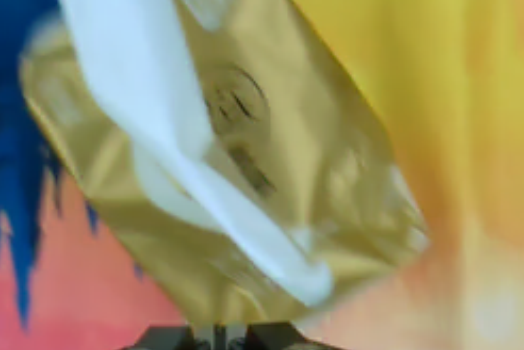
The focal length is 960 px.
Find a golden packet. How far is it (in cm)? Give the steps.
Location: (284, 191)
Edge pixels: (96, 209), (328, 49)
Size in the image = √((328 - 96)² + (209 - 49)²) = 282 px
True size ≈ 9.6 cm
Depth = focal length × true size / size in the image = 960 × 9.6 / 282 = 32.7 cm
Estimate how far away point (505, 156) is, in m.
0.369
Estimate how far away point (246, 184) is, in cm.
30.5
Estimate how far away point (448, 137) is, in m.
0.366
